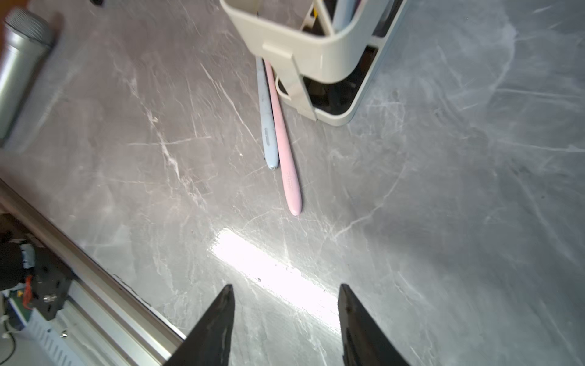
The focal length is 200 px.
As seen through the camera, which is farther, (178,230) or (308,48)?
(178,230)

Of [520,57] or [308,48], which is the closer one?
[308,48]

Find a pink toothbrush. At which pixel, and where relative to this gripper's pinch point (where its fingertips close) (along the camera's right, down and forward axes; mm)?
(286, 151), offset (0, -76, 112)

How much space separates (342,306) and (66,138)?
45.0cm

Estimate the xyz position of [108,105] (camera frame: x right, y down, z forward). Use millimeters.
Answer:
(-258, -98, 298)

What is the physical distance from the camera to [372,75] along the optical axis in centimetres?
18.6

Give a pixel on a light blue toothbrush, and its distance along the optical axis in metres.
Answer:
(265, 120), 0.216 metres

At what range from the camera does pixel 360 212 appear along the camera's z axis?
0.19m

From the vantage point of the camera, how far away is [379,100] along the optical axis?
0.626 ft

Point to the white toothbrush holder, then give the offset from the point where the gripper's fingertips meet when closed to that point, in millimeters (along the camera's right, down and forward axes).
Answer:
[303, 48], offset (8, -112, 8)

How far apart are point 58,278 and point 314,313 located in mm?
360

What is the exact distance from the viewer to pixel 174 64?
26.7cm

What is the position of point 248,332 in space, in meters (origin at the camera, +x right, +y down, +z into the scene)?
(-0.039, 0.147, 0.211)

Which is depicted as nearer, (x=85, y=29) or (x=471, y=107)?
(x=471, y=107)

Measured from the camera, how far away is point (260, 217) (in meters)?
0.22

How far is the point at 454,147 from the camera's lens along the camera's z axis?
171mm

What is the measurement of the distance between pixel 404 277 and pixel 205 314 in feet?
0.55

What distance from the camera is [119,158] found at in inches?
11.15

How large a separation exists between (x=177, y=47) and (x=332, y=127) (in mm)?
228

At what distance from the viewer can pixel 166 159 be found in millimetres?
259
